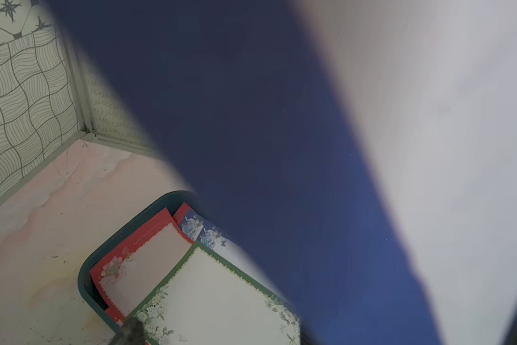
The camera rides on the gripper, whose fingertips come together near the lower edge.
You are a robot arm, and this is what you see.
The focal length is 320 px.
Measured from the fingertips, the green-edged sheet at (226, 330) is 42.0 cm away.
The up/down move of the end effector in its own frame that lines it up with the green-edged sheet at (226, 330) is 34.0 cm down.
